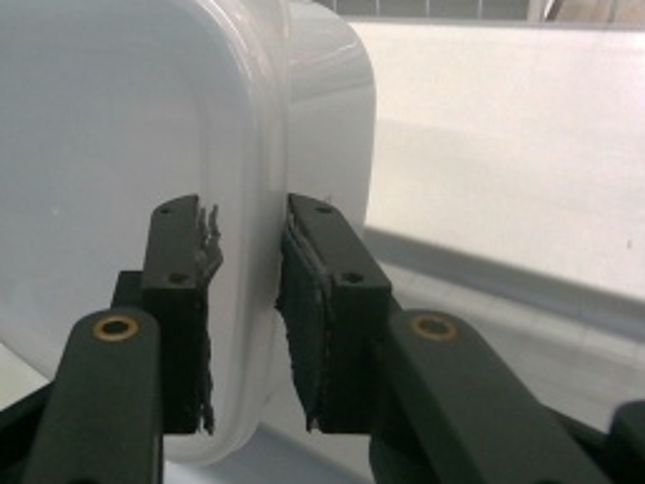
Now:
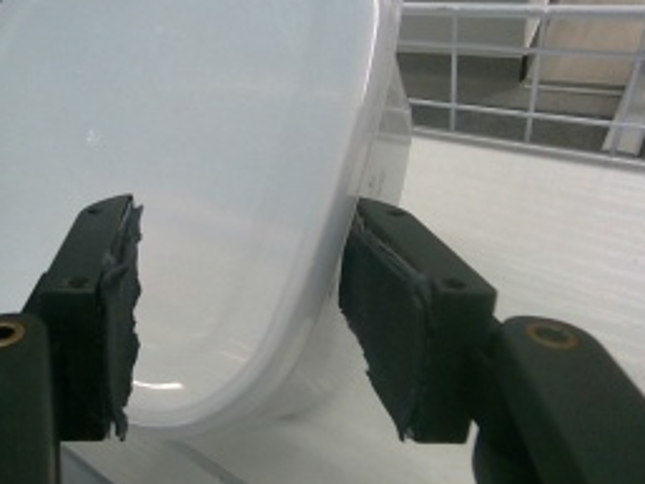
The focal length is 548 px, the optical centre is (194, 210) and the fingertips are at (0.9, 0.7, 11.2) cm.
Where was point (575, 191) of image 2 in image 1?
[569, 61]
